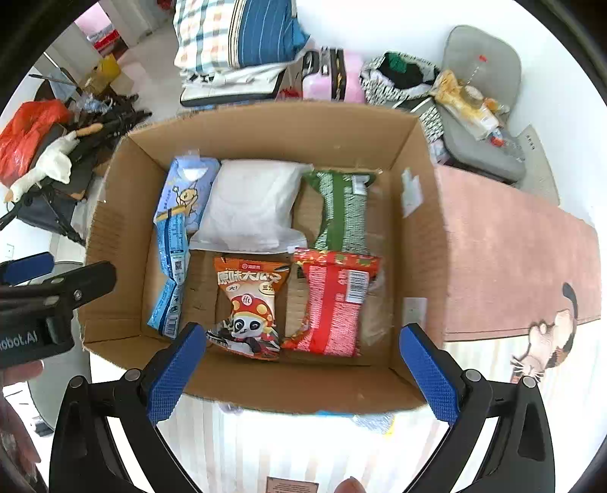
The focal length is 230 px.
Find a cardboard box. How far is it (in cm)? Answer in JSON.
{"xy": [359, 137], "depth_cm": 21.1}
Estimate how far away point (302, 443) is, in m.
0.216
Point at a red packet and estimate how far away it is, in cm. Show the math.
Location: (338, 278)
Endpoints: (323, 354), (337, 252)
Apparent size = √((337 - 323)² + (354 - 252)²) = 103 px
Real size ≈ 9.3 cm
Depth = focal length × real size / apparent size = 230 × 9.3 / 103 = 20.8 cm
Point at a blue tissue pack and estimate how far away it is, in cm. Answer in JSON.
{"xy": [190, 177], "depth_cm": 24.3}
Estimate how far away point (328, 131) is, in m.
0.207
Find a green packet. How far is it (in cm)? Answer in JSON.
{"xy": [342, 190], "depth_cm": 20.6}
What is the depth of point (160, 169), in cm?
26.7
